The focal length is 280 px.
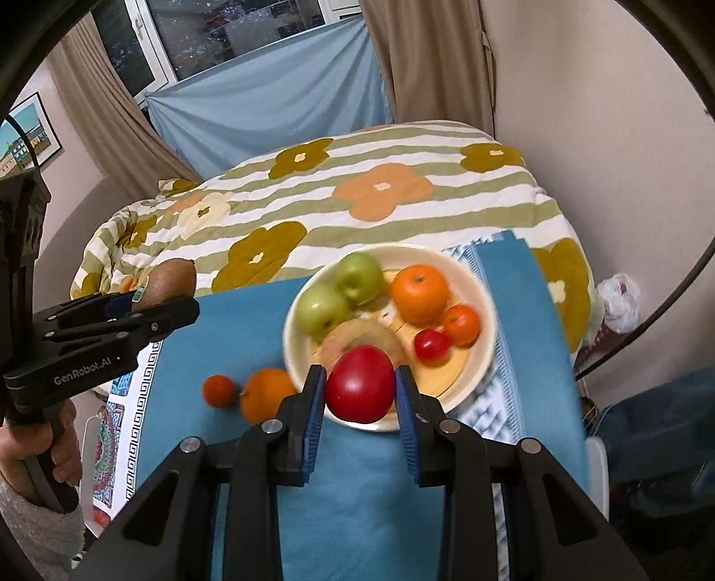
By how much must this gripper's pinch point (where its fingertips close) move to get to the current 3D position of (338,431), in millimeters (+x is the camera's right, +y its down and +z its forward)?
(-19, 78, 103)

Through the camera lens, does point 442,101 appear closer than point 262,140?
Yes

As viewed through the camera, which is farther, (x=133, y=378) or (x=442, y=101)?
(x=442, y=101)

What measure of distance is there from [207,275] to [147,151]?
119.1 centimetres

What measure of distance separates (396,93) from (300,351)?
129.5 centimetres

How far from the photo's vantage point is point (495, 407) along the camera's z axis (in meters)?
0.211

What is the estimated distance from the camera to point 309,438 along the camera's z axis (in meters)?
0.074

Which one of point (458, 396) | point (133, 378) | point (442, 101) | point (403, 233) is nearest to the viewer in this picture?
point (458, 396)

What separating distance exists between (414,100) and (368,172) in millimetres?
628

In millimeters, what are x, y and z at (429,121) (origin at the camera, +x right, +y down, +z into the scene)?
(318, -829, 1002)

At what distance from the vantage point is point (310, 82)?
1.031m

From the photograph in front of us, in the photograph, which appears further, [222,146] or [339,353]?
[222,146]

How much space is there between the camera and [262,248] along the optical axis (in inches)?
28.16

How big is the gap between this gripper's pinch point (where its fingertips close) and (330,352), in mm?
77

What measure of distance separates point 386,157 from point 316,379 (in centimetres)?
91.4

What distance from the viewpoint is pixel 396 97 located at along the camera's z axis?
1.020 metres

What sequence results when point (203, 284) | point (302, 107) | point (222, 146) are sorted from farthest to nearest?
point (222, 146) → point (302, 107) → point (203, 284)

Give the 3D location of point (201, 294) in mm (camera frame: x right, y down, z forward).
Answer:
(-444, -31, 685)

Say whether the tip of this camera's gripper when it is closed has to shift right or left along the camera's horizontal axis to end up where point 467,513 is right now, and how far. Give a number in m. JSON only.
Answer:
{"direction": "right", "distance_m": 0.022}

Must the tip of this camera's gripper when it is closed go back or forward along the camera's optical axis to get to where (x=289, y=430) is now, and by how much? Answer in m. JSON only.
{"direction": "back", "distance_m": 0.054}

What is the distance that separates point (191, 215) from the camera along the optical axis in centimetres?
93.0

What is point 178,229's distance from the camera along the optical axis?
91.0 cm

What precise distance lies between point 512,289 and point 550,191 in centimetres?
84.2

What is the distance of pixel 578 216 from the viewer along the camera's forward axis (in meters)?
0.647

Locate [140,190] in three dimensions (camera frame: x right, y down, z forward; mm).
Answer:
(-1405, -742, 1223)

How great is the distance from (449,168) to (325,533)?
0.900 metres

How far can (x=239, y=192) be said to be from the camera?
96.2 cm
